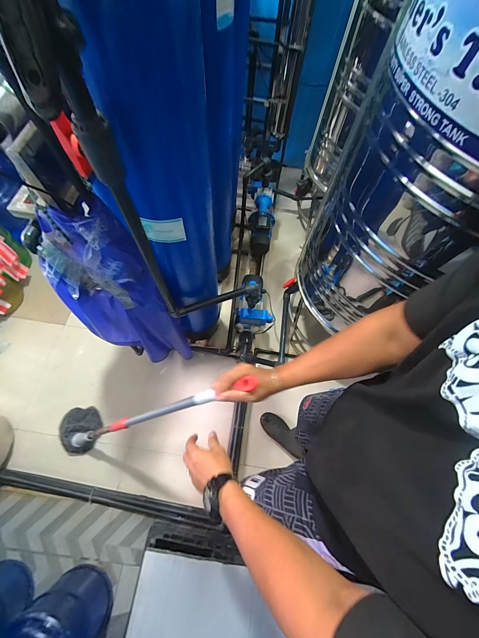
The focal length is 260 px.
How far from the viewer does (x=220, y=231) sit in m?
1.36

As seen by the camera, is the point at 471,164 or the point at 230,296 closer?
the point at 471,164

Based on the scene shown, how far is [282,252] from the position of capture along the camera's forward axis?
6.212ft

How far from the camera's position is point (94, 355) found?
1.58 m

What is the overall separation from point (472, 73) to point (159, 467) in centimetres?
163.0

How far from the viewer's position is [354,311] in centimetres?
106.0

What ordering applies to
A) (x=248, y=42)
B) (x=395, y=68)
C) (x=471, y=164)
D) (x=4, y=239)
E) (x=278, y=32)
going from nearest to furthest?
(x=471, y=164), (x=395, y=68), (x=248, y=42), (x=4, y=239), (x=278, y=32)

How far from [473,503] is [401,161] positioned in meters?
0.71

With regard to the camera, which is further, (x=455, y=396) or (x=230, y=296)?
(x=230, y=296)

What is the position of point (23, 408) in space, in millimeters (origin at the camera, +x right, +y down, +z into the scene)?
(-1307, 541, 1564)

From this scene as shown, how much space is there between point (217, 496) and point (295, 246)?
1684 mm

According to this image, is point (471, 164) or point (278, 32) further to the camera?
point (278, 32)

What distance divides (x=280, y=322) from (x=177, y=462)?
0.93 m

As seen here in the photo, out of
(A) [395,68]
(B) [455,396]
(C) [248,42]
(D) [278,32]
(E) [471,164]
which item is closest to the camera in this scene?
(B) [455,396]

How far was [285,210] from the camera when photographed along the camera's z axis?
6.717 ft

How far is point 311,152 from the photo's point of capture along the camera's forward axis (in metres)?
1.55

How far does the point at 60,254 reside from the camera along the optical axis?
0.67 metres

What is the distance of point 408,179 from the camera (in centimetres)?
67.6

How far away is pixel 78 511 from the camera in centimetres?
117.9

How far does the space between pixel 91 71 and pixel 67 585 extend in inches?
61.90

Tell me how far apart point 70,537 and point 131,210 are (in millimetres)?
1429

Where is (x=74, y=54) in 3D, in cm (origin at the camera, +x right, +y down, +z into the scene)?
(-20.1, -32.4, 31.6)

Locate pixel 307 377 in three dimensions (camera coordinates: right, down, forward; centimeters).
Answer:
(13.7, 11.7, 51.5)
